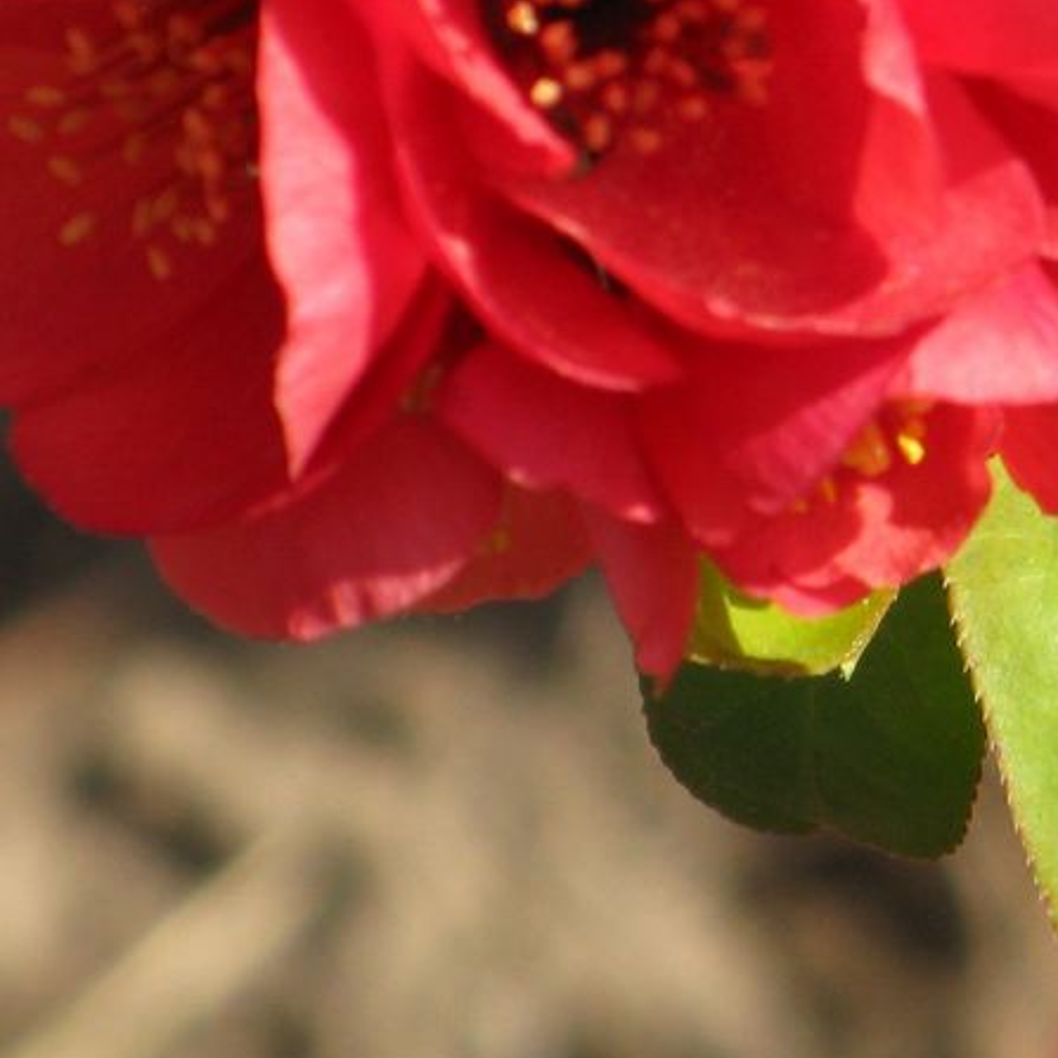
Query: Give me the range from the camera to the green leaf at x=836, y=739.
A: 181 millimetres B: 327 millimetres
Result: A
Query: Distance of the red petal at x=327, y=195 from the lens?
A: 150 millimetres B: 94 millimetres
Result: A
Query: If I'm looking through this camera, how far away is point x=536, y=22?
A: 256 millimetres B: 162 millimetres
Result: B
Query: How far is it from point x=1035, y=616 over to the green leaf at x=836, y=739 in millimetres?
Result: 10 millimetres
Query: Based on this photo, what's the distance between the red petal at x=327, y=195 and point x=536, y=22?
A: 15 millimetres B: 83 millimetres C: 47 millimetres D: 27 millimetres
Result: A
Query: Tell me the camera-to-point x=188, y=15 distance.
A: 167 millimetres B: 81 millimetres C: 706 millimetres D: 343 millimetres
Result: A
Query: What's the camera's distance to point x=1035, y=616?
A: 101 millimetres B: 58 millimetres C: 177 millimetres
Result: C
